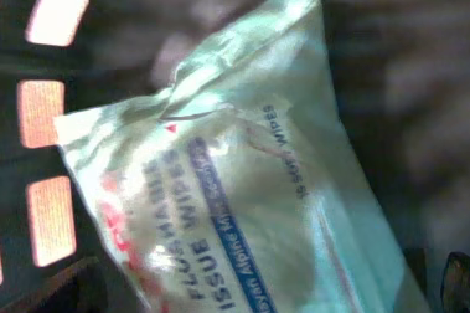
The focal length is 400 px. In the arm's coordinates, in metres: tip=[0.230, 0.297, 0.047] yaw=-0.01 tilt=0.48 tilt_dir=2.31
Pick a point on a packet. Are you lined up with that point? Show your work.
Packet: pixel (246, 234)
Where the gripper would land: (272, 278)
Error right in the picture ≈ -0.002 m
Error up in the picture ≈ 0.014 m
Picture right, in the arm's axes = (cos(yaw), sin(yaw)) = (cos(-0.01), sin(-0.01)) = (1.000, -0.010)
Picture up, in the arm's axes = (-sin(yaw), cos(yaw)) = (0.010, 1.000)
Move = error right × picture right + error up × picture up = -0.002 × (1.000, -0.010) + 0.014 × (0.010, 1.000) = (-0.002, 0.014) m
Target = tip + move = (0.230, 0.297) + (-0.002, 0.014) = (0.228, 0.311) m
Distance to move = √((-0.002)² + 0.014²) = 0.014 m
Lined up (within 0.02 m)? 0.014 < 0.02, so yes
